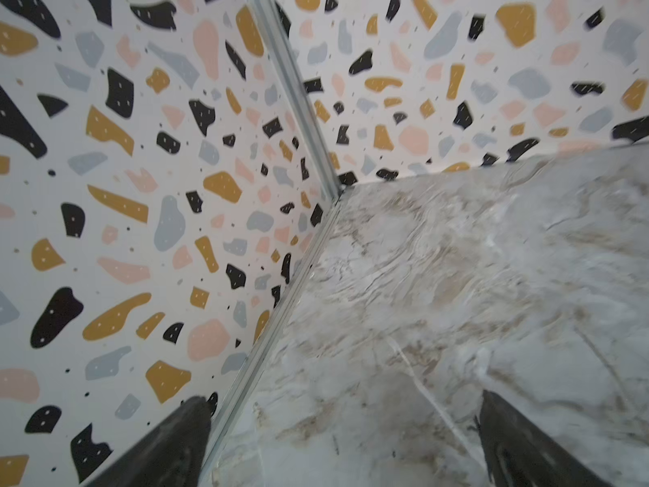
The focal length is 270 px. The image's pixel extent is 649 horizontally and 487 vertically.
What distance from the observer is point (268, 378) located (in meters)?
0.331

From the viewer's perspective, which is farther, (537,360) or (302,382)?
(302,382)

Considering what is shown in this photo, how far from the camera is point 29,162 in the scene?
0.259 m

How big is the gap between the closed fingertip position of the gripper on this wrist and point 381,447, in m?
0.187

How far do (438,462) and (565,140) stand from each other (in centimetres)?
50.5

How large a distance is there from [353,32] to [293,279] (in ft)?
1.309

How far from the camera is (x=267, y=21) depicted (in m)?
0.477

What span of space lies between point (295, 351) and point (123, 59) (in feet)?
1.196

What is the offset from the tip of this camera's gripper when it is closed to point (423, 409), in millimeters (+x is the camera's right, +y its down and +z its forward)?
(85, 89, 147)

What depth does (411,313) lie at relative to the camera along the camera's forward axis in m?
0.317

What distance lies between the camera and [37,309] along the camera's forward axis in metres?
0.255

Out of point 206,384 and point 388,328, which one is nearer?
point 388,328

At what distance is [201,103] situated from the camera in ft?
1.296

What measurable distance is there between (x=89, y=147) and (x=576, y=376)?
49.2cm

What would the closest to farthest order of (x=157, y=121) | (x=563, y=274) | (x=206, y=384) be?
(x=563, y=274), (x=157, y=121), (x=206, y=384)

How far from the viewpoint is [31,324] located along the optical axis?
25.1 cm

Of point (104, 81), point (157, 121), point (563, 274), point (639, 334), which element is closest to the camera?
point (639, 334)

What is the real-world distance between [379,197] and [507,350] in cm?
33.8

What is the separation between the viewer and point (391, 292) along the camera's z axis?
0.351 m

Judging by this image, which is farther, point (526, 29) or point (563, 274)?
point (526, 29)

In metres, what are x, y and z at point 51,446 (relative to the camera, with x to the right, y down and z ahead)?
(-0.242, 0.169, 0.255)

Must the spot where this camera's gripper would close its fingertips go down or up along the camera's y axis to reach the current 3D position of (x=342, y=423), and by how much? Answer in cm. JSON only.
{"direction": "down", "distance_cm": 11.1}

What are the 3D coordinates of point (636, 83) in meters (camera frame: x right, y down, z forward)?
(0.443, -0.212, 0.365)

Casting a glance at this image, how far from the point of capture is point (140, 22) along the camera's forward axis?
0.338 m

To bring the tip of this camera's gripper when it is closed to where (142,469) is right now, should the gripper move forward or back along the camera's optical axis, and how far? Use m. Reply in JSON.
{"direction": "back", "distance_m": 0.027}

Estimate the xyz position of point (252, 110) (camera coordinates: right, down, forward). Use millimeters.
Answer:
(-117, -205, 470)

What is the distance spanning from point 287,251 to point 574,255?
1.393ft
